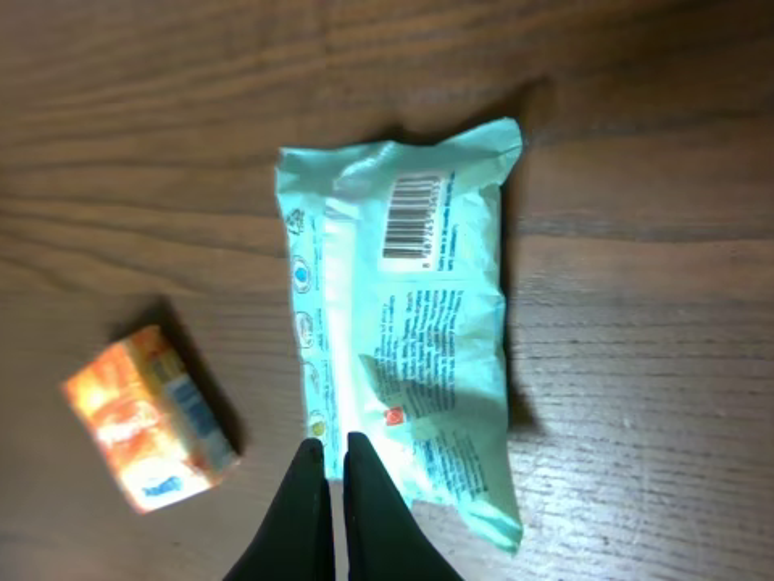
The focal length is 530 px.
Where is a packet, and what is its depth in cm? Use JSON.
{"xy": [387, 204], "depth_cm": 15.9}
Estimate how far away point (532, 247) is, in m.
0.159
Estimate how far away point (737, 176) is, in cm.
13.2
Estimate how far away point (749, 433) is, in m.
0.146
